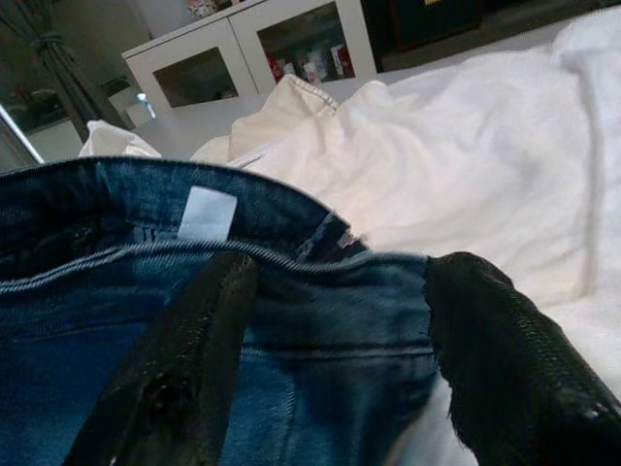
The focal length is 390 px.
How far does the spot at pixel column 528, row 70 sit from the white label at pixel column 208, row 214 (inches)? 14.3 inches
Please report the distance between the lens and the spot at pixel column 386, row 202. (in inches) 11.3 inches
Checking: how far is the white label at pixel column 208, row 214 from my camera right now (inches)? 6.7 inches
